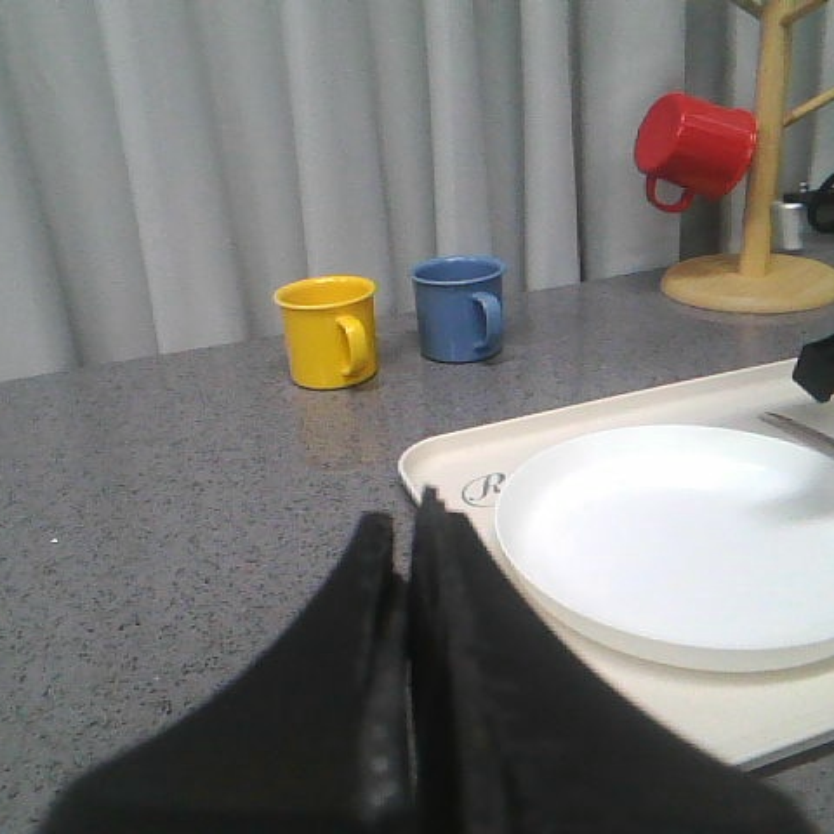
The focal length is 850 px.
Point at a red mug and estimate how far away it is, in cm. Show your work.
Position in the image: (692, 150)
Edge pixels: (634, 141), (746, 172)
Size in the image = √((746 − 634)² + (172 − 141)²) = 116 px
Real size ≈ 9.7 cm
Depth = focal length × real size ÷ size in the image = 850 × 9.7 ÷ 116 = 71.1 cm
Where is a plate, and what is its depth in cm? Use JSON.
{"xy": [708, 532], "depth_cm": 41.5}
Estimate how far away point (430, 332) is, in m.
0.668
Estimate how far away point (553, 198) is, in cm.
79.5
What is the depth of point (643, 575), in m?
0.388
